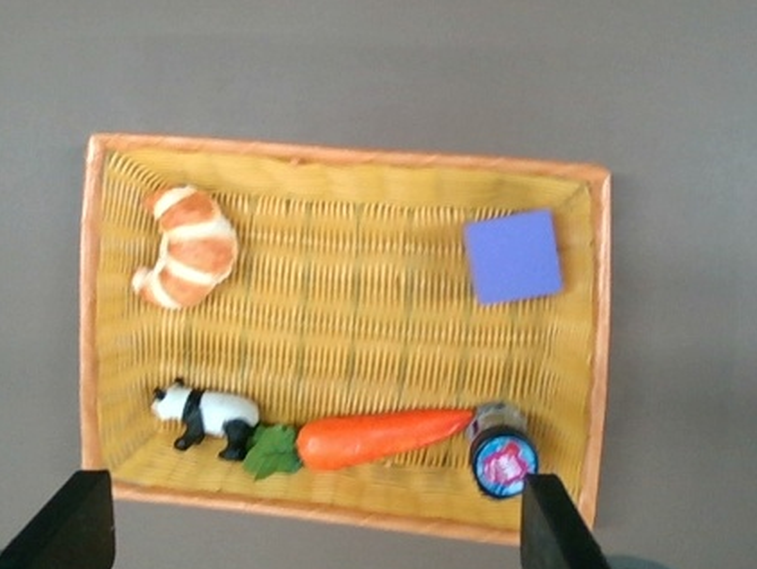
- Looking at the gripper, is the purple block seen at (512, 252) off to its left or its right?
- Right
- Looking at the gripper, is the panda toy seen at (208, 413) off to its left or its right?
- Left
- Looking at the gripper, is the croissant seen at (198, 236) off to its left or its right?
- Left
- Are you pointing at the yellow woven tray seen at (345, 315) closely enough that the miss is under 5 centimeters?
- Yep
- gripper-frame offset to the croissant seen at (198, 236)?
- Left: 11.7 centimeters / up: 4.1 centimeters / forward: 38.1 centimeters
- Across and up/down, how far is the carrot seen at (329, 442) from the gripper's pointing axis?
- Left: 1.6 centimeters / down: 12.3 centimeters
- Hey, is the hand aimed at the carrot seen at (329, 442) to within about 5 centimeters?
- Nope
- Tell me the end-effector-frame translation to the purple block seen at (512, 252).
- Right: 11.9 centimeters / up: 3.2 centimeters / forward: 34.3 centimeters
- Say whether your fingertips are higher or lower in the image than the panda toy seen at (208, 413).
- Lower
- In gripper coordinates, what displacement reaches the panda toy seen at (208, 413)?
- Left: 11.3 centimeters / down: 10.3 centimeters / forward: 38.9 centimeters
